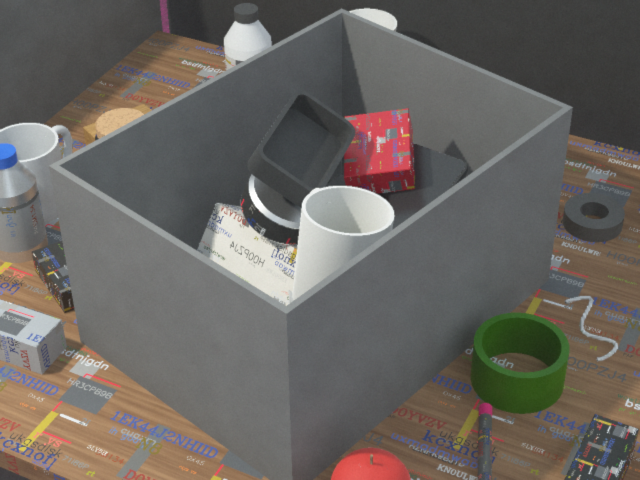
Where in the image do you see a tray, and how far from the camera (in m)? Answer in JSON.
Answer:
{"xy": [301, 148], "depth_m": 1.217}

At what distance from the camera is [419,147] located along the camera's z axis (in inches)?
50.18

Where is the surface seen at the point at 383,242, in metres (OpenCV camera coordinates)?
(0.053, 0.002, 1.033)

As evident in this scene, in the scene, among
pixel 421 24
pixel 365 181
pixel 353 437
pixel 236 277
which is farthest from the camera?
pixel 421 24

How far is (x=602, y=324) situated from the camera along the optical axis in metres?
1.275

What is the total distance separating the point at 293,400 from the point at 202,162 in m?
0.341

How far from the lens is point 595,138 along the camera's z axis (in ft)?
5.258

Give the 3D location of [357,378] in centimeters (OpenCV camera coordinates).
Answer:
(3.3, 12.3, 109.8)

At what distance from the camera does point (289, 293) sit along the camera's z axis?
1.206 m

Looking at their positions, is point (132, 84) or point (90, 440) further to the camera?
point (132, 84)

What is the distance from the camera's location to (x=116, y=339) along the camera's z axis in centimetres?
120.0

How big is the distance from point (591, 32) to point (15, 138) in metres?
0.706

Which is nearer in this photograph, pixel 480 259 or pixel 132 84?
pixel 480 259

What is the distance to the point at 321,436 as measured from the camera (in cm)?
109.4

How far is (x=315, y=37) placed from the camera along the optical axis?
1329mm

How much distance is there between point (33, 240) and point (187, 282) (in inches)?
14.40

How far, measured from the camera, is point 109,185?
118.6cm

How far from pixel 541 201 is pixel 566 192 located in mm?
234
